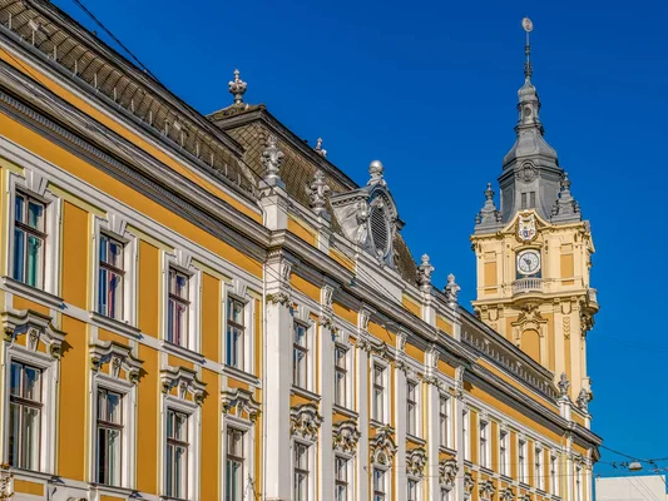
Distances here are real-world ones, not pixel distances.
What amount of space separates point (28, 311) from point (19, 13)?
726cm

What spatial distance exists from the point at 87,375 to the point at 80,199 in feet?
11.9

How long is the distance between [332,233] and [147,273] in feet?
32.5

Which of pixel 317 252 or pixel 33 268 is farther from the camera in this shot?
pixel 317 252

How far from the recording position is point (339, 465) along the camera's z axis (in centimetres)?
3953

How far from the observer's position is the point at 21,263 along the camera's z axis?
87.8ft

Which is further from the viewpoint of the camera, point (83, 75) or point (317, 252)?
point (317, 252)

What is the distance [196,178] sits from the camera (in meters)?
33.6

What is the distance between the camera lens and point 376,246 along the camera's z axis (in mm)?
43877

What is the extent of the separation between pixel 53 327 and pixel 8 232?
2.12 m

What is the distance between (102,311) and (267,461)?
806cm

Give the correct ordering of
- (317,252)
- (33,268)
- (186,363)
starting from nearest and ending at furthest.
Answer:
(33,268) → (186,363) → (317,252)

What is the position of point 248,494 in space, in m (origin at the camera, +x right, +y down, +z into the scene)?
(-2.09, 5.99, 34.56)

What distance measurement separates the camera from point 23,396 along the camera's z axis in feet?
86.0

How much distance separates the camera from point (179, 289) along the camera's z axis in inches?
1292

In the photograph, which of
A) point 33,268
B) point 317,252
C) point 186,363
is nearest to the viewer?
point 33,268

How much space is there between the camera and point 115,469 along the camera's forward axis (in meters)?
29.1

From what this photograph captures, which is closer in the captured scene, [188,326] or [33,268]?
[33,268]

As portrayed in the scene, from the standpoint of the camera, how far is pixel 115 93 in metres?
32.4

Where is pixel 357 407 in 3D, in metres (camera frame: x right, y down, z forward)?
(0.69, 4.56, 40.81)

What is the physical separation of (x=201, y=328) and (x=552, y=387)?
125 ft

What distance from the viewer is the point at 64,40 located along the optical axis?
3155 centimetres

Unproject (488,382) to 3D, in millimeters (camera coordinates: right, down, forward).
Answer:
(5890, 5052, 53758)
